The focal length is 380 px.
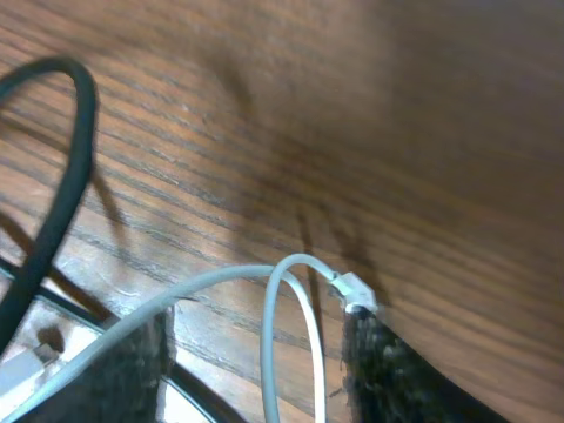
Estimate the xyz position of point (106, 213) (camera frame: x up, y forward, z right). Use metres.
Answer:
(-0.001, 0.135, -0.065)

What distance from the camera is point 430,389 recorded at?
0.064 meters

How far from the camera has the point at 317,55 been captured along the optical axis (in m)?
0.141

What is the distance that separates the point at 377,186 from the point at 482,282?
57mm

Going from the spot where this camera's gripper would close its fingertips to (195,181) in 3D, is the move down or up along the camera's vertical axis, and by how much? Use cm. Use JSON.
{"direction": "up", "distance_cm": 4.5}

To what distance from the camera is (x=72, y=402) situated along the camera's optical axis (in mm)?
57

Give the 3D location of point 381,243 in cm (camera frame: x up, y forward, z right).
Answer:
(-1.2, 14.8, 3.7)

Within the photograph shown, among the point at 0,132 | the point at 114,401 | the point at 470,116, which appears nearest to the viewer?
the point at 114,401

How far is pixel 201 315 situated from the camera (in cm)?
14.2

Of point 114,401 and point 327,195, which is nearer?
point 114,401

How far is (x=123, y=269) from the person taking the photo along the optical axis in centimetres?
13.7

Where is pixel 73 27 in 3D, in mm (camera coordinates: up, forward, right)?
(66, 129, -74)

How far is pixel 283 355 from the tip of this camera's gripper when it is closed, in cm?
5.7

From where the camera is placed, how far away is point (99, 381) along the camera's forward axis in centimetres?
6.4

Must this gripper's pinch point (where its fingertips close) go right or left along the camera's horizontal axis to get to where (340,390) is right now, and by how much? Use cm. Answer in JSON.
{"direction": "right", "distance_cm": 3.1}

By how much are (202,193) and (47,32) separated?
80mm

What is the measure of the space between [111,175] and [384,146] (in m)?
0.102

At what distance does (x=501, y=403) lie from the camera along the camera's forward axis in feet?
0.521

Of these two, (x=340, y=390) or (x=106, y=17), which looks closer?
(x=106, y=17)

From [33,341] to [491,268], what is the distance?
0.582 feet

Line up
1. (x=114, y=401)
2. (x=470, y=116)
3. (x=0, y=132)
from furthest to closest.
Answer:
(x=470, y=116), (x=0, y=132), (x=114, y=401)

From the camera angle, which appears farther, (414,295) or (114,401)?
(414,295)

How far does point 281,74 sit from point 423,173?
0.213 ft

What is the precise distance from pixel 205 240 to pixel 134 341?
6.3cm

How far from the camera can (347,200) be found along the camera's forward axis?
146 mm

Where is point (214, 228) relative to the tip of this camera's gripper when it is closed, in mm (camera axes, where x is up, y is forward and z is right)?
(28, 46, -17)

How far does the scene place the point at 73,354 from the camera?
0.137 m
